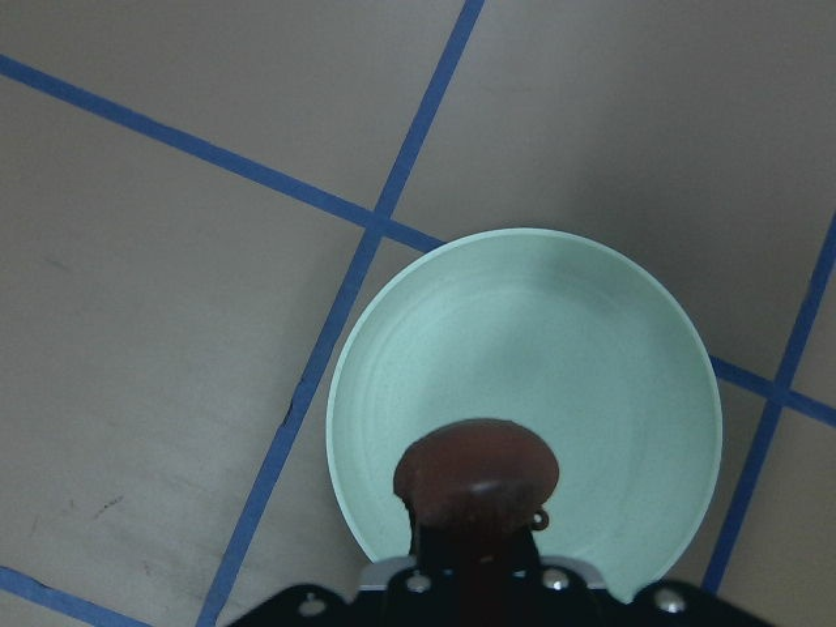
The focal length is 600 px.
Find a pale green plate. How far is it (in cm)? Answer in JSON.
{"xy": [536, 327], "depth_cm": 32.4}
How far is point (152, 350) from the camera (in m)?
0.313
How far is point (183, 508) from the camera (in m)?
0.310
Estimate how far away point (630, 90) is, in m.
0.338
